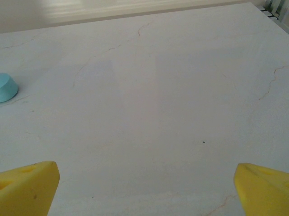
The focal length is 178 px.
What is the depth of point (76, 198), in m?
0.155
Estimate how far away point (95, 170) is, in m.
0.170
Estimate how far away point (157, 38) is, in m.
0.316
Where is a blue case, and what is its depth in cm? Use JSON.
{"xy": [6, 86], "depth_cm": 23.5}
